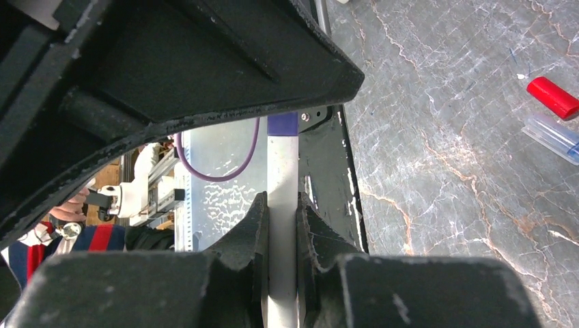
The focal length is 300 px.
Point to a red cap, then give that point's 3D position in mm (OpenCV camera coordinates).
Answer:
(553,98), at (172, -43, 190)

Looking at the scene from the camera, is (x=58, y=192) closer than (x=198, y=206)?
Yes

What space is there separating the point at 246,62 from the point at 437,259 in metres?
0.08

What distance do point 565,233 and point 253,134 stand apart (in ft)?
1.25

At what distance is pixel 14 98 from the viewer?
0.199ft

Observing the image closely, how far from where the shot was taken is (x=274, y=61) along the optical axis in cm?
9.4

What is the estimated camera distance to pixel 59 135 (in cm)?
7.1

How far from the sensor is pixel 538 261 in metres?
0.20

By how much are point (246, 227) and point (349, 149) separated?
253mm

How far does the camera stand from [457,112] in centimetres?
24.5

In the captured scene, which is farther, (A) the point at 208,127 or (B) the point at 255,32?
(A) the point at 208,127

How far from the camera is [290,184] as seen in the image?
0.12 metres

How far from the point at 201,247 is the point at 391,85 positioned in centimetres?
49.9

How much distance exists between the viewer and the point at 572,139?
0.599 ft

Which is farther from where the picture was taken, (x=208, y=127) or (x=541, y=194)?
(x=208, y=127)

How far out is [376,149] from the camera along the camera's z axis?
0.30 m

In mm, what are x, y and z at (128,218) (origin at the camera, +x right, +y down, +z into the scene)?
(-528, 176, 968)

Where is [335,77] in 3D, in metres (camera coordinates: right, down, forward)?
(0.017, -0.031, 0.104)
